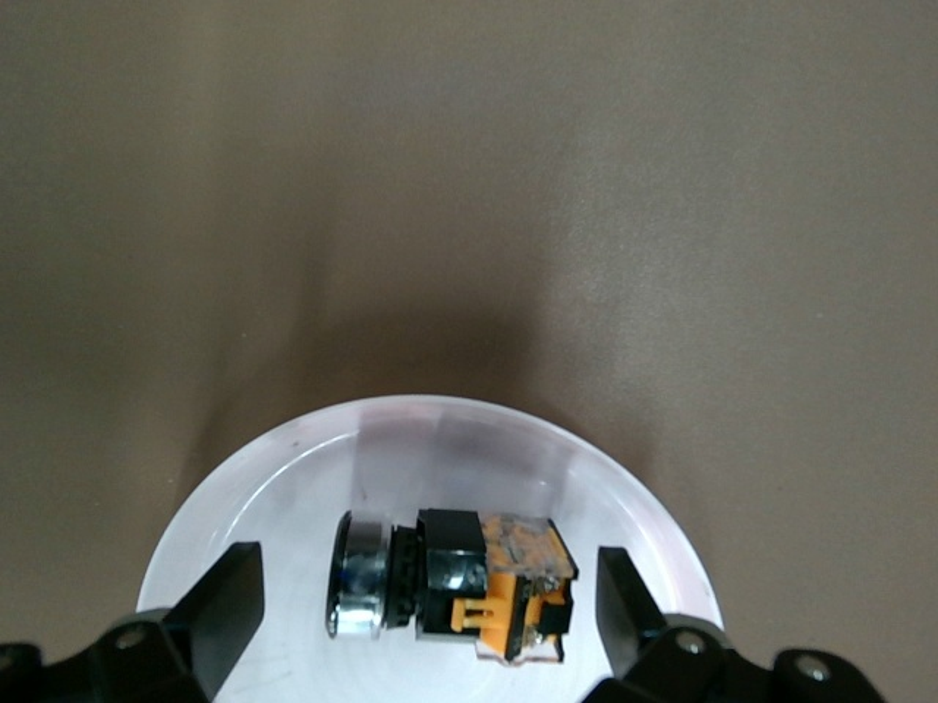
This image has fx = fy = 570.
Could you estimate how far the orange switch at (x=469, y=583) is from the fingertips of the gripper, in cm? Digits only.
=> 1.4
